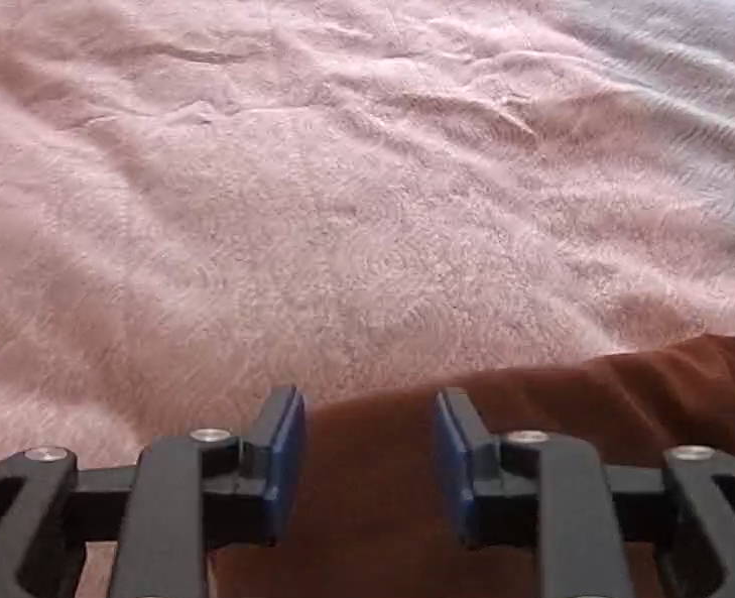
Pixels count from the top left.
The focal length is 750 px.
1. From this vantage point, how far off is the spot at 255,216? Reply in plain English.
About 279 millimetres.
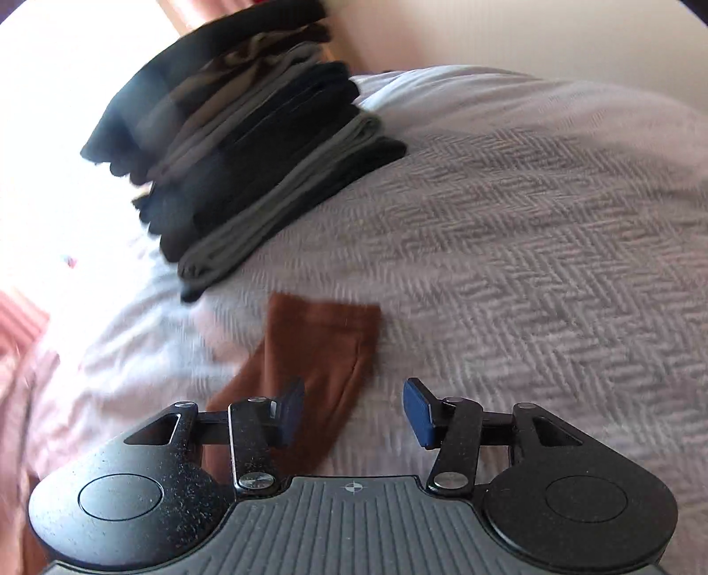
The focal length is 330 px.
2. From this vantage point, how far off is the spot at 81,236? Reply in plain English.
About 1579 millimetres.
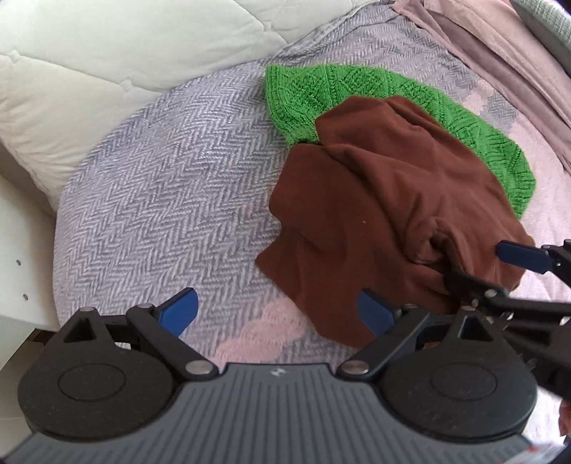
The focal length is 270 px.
3. From this vantage point, how far off is the spot at 322,248? Reply in plain English.
About 189 millimetres.
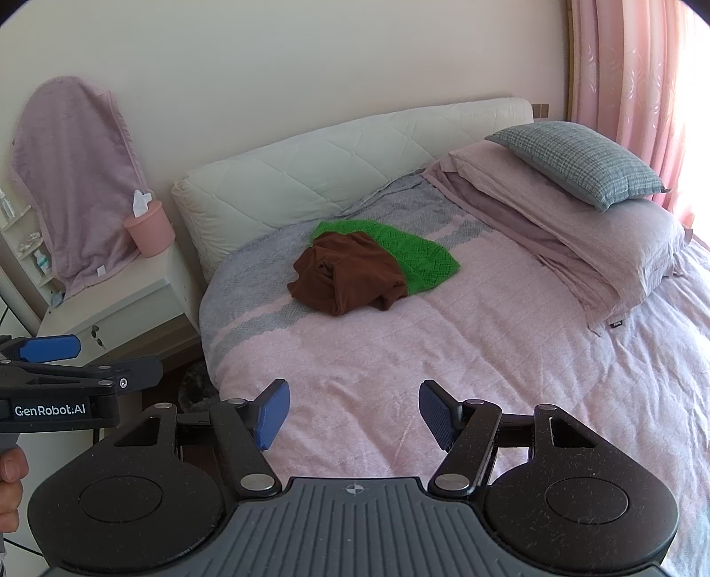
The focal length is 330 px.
4. From this vantage point, how far off is the spot at 362,326? Reply in plain English.
About 667 millimetres.
